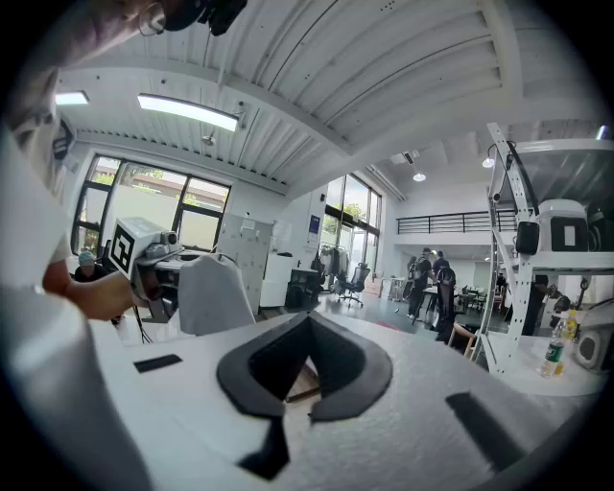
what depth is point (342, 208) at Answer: 4.83 meters
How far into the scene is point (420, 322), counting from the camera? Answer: 2.43 meters
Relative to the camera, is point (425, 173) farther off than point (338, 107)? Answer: yes
